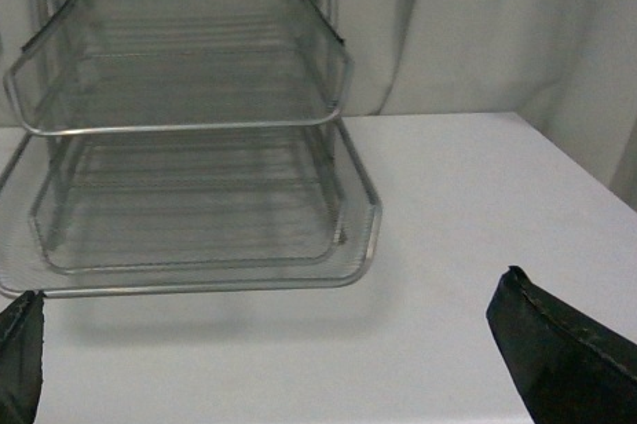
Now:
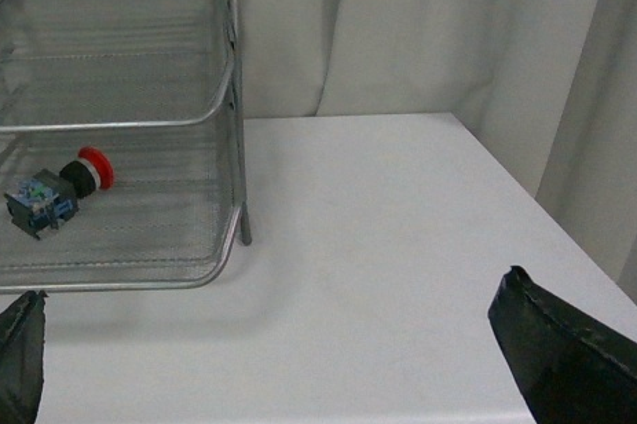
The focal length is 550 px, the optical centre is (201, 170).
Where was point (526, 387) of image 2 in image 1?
on the gripper
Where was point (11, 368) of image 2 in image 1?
on the gripper
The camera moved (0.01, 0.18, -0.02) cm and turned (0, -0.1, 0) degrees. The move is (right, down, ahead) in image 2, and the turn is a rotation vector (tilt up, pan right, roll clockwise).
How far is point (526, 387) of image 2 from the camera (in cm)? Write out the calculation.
Match in image 1: it moves with the camera, so can't triangulate
Estimated depth ≈ 9.1 cm
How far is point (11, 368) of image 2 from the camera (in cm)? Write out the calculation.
Match in image 1: it moves with the camera, so can't triangulate
Estimated depth ≈ 8.4 cm
